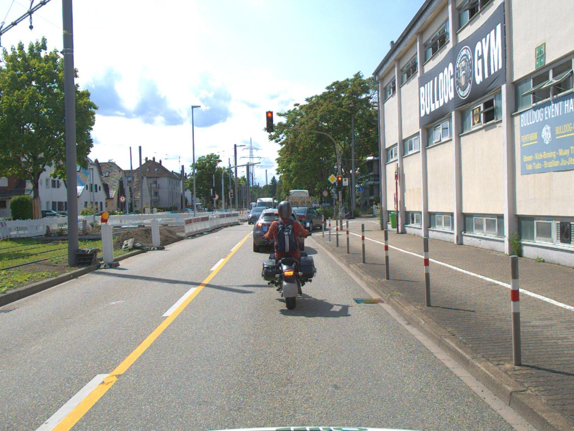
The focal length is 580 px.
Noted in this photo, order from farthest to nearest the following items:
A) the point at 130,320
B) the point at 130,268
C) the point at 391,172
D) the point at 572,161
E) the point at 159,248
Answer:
1. the point at 391,172
2. the point at 159,248
3. the point at 130,268
4. the point at 572,161
5. the point at 130,320

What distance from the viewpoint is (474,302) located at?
28.0ft

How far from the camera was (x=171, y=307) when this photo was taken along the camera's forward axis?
30.4ft

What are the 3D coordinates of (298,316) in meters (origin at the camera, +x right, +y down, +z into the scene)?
(0.17, 1.41, 8.47)

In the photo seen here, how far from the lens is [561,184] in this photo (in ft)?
40.9

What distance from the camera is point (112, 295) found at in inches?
440

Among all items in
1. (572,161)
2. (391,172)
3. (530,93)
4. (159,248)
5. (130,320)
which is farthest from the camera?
(391,172)

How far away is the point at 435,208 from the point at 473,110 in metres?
5.28

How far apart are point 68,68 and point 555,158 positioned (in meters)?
13.0

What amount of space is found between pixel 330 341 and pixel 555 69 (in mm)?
9148

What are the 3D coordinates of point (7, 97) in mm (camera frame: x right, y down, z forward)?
(-16417, -6576, 34142)

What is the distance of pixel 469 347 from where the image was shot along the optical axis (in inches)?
237

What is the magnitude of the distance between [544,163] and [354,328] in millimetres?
7893

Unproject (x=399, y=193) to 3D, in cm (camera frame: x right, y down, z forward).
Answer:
(553, -102, 2844)

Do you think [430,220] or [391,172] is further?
[391,172]

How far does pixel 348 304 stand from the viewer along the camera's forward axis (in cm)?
954

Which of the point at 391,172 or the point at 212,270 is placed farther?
the point at 391,172

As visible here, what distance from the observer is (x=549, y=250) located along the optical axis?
13.1 m

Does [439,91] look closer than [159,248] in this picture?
Yes

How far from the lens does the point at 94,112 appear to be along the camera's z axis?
36661 mm

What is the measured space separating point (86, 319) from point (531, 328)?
6131mm

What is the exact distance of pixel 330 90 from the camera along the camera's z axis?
67.1 metres

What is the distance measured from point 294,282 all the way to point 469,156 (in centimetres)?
1161
